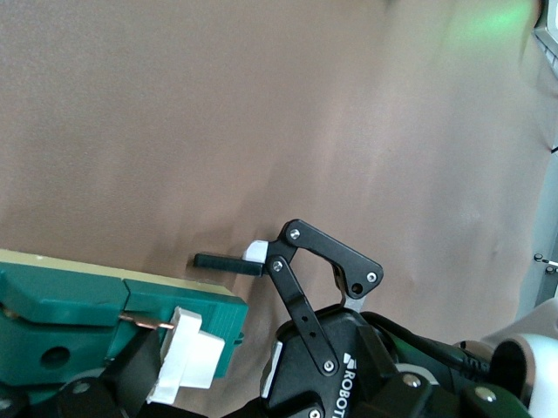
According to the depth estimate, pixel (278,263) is 0.16 m from the camera.
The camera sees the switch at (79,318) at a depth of 0.12 m.
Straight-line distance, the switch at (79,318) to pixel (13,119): 0.09 m.
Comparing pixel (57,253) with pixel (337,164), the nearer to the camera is pixel (57,253).
